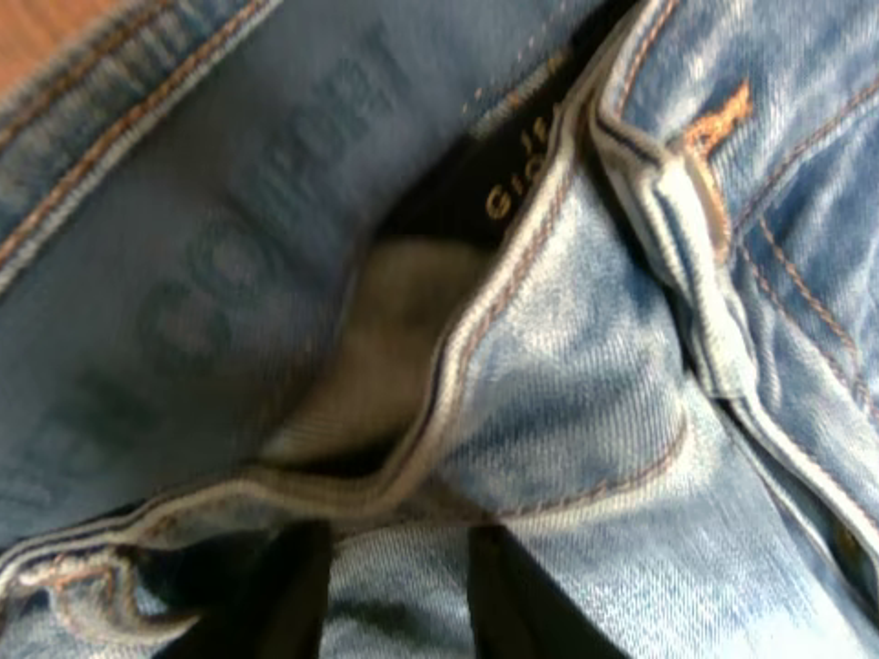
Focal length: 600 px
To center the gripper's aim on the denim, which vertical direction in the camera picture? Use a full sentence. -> Pointing the TCP at the denim means moving it in the image up.
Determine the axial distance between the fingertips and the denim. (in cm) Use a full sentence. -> Counting only the direction the gripper points, the denim is ahead of the jaw tips by 1.4 cm.
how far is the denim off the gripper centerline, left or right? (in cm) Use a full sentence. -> The lateral offset of the denim from the gripper fingertips is 5.2 cm right.
